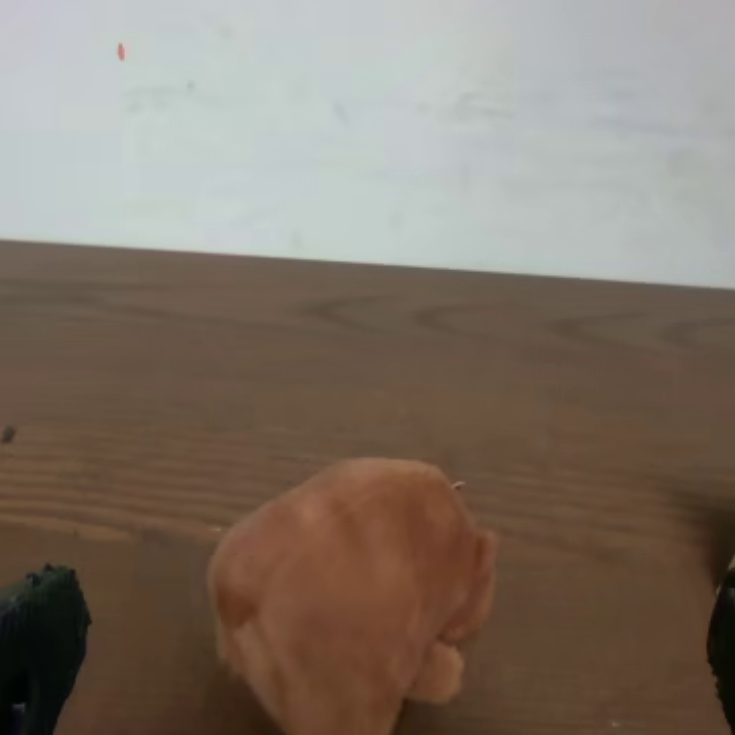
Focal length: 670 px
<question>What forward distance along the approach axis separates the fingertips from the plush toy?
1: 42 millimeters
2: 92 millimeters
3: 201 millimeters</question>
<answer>2</answer>
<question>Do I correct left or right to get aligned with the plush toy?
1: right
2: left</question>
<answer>2</answer>
